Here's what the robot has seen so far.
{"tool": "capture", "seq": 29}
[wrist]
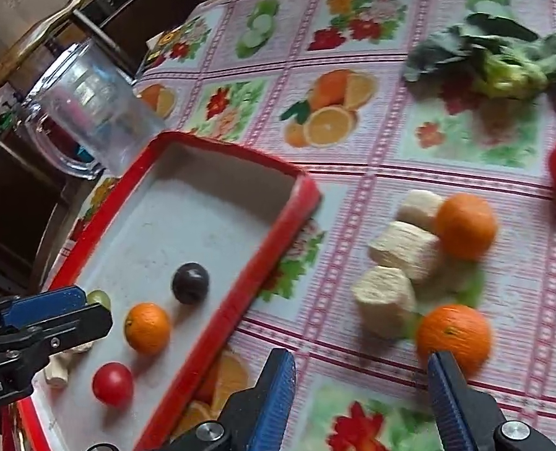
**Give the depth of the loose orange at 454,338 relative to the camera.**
~0.142 m

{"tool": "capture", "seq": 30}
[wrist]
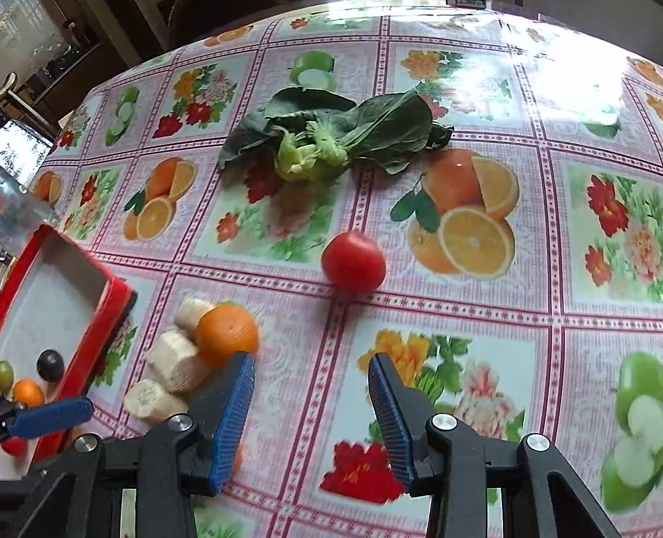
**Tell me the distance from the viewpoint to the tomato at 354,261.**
~0.165 m

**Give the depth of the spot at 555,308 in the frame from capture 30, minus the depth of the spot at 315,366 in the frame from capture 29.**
-0.045 m

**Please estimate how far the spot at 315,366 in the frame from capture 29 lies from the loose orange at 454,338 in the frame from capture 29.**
~0.082 m

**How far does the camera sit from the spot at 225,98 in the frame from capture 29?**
~0.392 m

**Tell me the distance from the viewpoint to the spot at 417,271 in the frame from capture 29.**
~0.172 m

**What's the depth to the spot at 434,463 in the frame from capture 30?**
~0.067 m

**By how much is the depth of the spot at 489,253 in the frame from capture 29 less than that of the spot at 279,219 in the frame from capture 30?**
0.035 m

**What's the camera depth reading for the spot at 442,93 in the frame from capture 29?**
~0.257 m

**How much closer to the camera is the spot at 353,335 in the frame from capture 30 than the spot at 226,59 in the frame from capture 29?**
0.241 m

